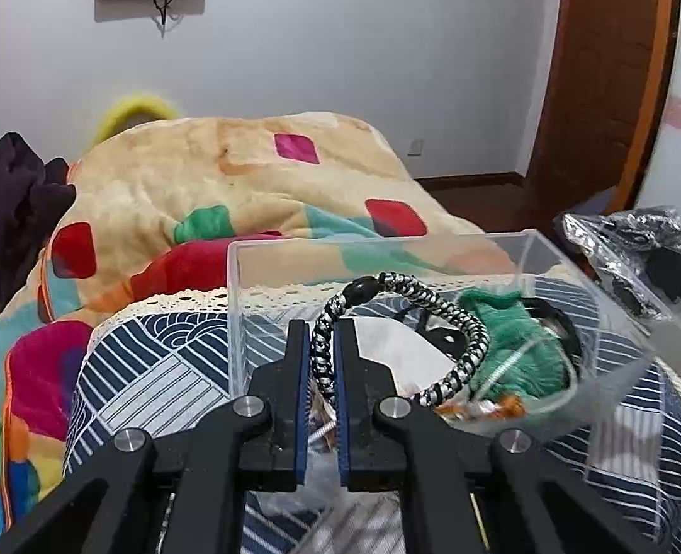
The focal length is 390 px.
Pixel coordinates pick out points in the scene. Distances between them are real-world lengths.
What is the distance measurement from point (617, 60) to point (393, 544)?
214.3 centimetres

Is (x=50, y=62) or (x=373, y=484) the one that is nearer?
(x=373, y=484)

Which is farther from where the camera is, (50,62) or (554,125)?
(554,125)

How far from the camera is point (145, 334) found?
0.266 metres

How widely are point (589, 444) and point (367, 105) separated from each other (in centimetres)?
161.8

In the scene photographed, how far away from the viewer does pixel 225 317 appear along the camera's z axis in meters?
0.294

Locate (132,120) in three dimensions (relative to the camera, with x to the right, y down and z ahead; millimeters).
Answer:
(-760, -556, 1180)

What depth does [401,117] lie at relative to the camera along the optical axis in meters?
1.690

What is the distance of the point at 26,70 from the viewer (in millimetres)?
884

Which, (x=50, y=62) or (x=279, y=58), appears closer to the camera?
(x=50, y=62)

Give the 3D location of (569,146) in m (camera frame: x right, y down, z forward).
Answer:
(1.287, -0.685, 1.795)

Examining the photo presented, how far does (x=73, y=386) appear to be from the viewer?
1.146 ft

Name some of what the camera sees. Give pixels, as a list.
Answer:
- clear plastic bin [387, 246]

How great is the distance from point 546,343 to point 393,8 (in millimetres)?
1620

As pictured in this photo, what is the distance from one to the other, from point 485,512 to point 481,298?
0.638ft

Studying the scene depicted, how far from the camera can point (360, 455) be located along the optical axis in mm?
74

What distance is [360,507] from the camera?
7.21 inches

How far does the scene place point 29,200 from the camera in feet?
1.538
